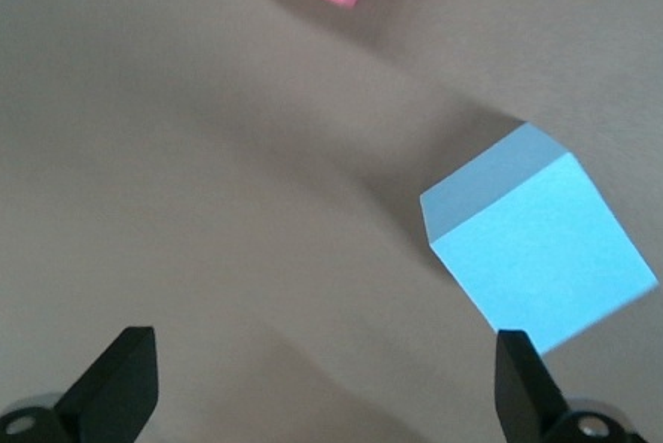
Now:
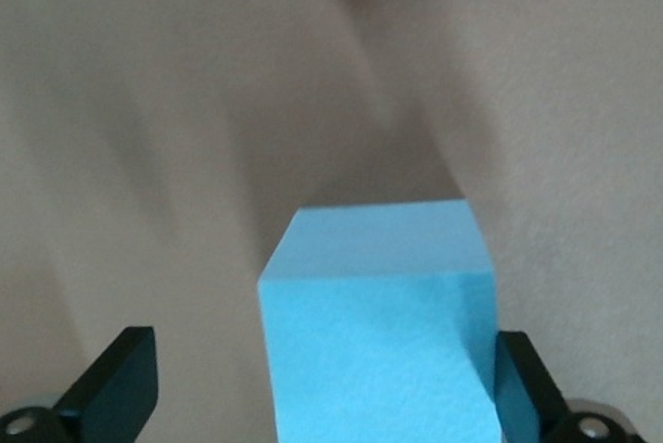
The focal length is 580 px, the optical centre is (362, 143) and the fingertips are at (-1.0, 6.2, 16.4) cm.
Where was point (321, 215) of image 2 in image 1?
[437, 189]
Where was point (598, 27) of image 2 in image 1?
out of view
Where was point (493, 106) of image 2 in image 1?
[504, 49]
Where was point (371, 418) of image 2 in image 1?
[549, 288]
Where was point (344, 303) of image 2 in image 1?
[490, 227]
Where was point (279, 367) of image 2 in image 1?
[473, 290]
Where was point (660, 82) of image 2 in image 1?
out of view
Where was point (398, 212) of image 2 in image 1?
[487, 158]
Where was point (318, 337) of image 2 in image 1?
[487, 258]
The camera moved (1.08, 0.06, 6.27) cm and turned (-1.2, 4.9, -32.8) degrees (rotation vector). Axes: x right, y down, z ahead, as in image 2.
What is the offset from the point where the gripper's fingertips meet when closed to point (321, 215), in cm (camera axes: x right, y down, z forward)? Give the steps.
Same point in image 1: (437, 189)
Lens distortion: small
Corrected for the turn = (437, 189) rotated by (1.2, -4.9, 32.8) degrees = (356, 197)
Disparity in x = 356 − 321 = 35 px
Pixels from centre = 356 − 362 = -6 px
Depth = (focal length × move right − pixels from centre × move ahead) / disparity = (580 × 1.08 − (-6) × 6.27) / 35 = (626.4 − (-37.62)) / 35 = 664.02 / 35 = 19.0 cm
Right of the camera = (x − centre x) × depth / focal length = (321 − 362) × 19.0 / 580 = -1.3 cm
Down from the camera = (y − centre y) × depth / focal length = (215 − 143) × 19.0 / 580 = 2.4 cm
Offset = (right, down, depth) − fingertips = (-1.3, 2.4, 19.0) − (-1.0, 6.2, 16.4) = (-0.3, -3.8, 2.6) cm
Is that point where the fingertips would close? no
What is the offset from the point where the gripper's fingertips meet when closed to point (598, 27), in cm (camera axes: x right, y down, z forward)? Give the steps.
Same point in image 1: out of view, so can't triangulate
Depth by eye ≈ 18.3 cm
Right of the camera = (x − centre x) × depth / focal length = (598 − 362) × 18.3 / 580 = 7.4 cm
Down from the camera = (y − centre y) × depth / focal length = (27 − 143) × 18.3 / 580 = -3.7 cm
Offset = (right, down, depth) − fingertips = (7.4, -3.7, 18.3) − (-1.0, 6.2, 16.4) = (8.4, -9.9, 1.9) cm
Is that point where the fingertips would close? no
